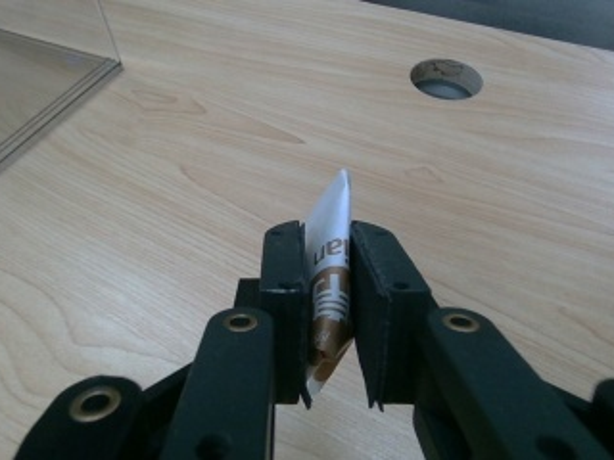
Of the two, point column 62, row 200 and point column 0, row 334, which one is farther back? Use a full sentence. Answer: Comparing point column 0, row 334 and point column 62, row 200, the more distant object is point column 62, row 200.
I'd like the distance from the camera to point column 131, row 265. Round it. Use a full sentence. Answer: Point column 131, row 265 has a depth from the camera of 20 cm.
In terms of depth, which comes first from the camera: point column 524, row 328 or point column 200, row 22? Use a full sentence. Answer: For point column 524, row 328 versus point column 200, row 22, closer to the camera is point column 524, row 328.
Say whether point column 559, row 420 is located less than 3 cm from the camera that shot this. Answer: no
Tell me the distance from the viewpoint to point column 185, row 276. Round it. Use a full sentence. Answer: From where the picture was taken, point column 185, row 276 is about 20 cm away.
